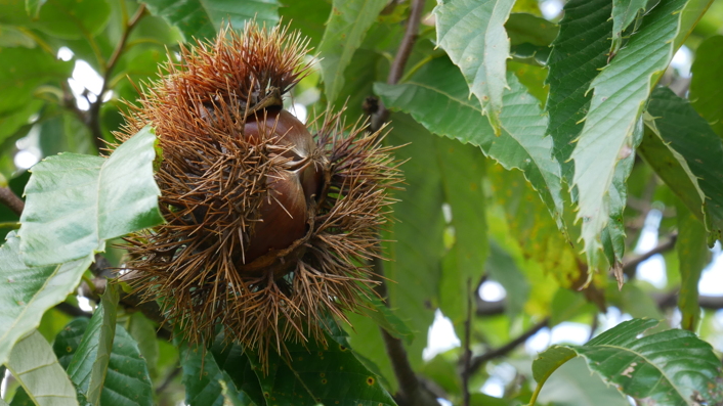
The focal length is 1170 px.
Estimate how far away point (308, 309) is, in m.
0.27
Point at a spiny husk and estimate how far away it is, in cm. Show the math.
Pixel: (239, 191)
Opposite edges: (219, 34), (280, 349)
Size in the image = √((280 - 219)² + (349 - 34)²) = 321 px
Actual size ≈ 7.5 cm
Distance from the camera = focal length × actual size / size in the image = 1170 × 7.5 / 321 = 27.3 cm
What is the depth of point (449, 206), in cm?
39.6
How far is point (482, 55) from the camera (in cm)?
26.2
